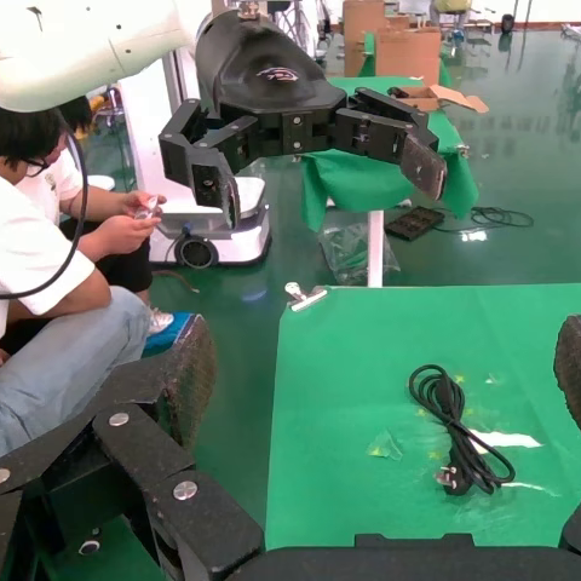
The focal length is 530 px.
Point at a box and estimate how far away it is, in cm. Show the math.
Position in the image: (407, 47)
Endpoints: (377, 56), (439, 56)
Apparent span = 439 - 377 = 62 px
True span ≈ 29.2 cm
Depth = focal length × true span / apparent span = 530 × 29.2 / 62 = 249.6 cm
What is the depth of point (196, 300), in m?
2.197
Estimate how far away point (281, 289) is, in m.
2.270
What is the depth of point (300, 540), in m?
0.529
